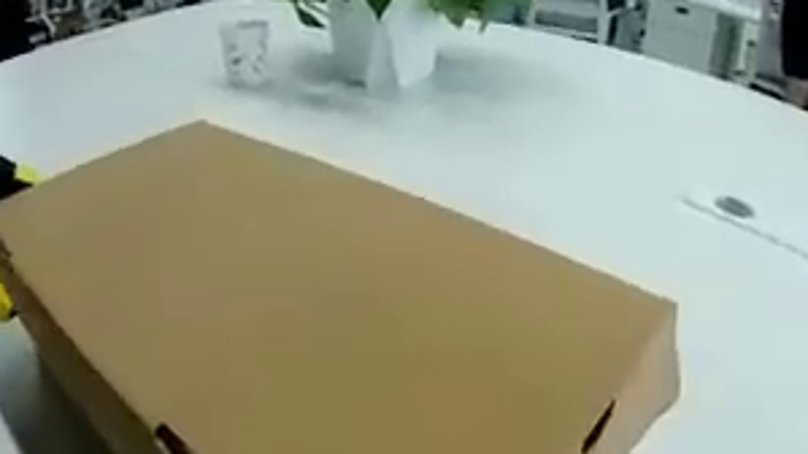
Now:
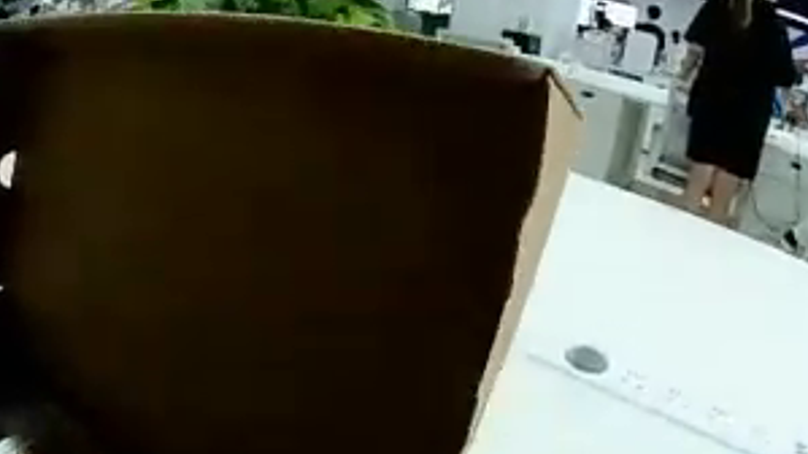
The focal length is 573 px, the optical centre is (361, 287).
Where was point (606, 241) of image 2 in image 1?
[729, 123]
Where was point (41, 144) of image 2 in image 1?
moved
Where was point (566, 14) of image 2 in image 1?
out of view
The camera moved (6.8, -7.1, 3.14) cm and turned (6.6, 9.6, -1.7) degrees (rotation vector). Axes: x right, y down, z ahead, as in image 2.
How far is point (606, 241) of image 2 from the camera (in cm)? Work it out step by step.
Same point in image 1: (729, 123)
Lens distortion: too large to triangulate
Depth by eye ≈ 71.2 cm
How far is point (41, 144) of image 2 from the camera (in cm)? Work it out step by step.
Same point in image 1: it moved, so can't triangulate
Depth by eye ≈ 25.9 cm
